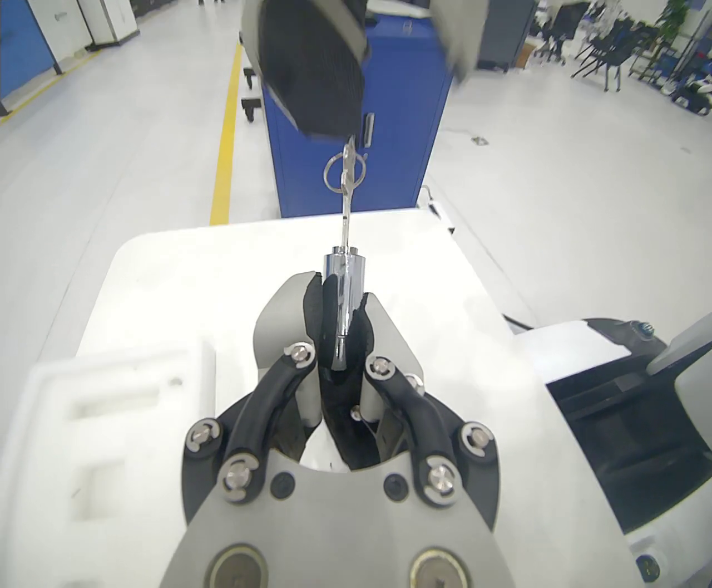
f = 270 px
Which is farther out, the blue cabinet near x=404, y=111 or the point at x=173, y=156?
Looks like the point at x=173, y=156.
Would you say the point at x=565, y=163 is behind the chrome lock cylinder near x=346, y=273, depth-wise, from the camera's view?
Yes.
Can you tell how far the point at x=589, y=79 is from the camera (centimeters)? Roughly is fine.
373 cm.
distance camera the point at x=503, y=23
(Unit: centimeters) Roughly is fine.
The camera is 315 cm from the point at x=503, y=23.
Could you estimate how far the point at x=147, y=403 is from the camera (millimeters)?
That's 275 mm.
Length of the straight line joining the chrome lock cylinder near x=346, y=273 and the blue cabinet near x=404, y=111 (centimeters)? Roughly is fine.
My estimate is 103 cm.
